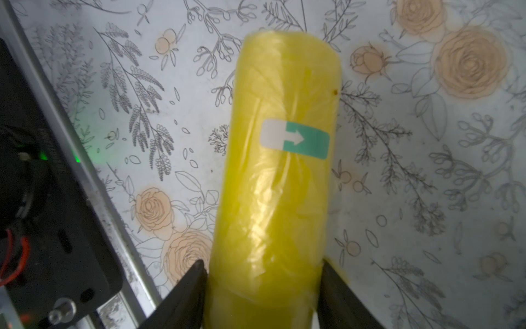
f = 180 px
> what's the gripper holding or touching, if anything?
a yellow cylindrical object
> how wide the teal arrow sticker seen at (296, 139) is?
About 0.4 inches
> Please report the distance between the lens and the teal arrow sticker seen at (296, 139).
About 2.7 inches
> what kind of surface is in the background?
It's a pale surface printed with orange-tan roses and grey leafy sprigs.
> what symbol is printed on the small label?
a white arrow
